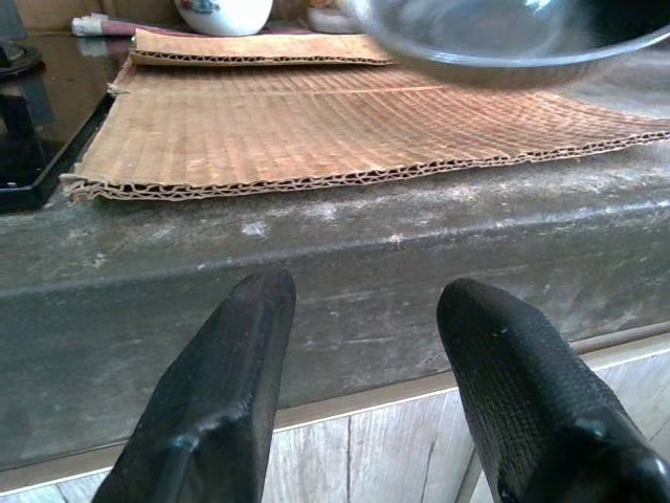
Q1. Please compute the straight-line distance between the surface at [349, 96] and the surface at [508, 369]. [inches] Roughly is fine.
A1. 9 inches

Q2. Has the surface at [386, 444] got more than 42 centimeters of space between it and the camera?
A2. no

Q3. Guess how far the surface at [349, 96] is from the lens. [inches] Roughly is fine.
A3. 11 inches

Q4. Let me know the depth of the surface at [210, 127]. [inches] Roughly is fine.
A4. 8 inches

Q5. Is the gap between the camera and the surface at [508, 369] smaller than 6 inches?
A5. yes

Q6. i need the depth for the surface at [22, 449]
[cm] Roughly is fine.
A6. 16 centimeters

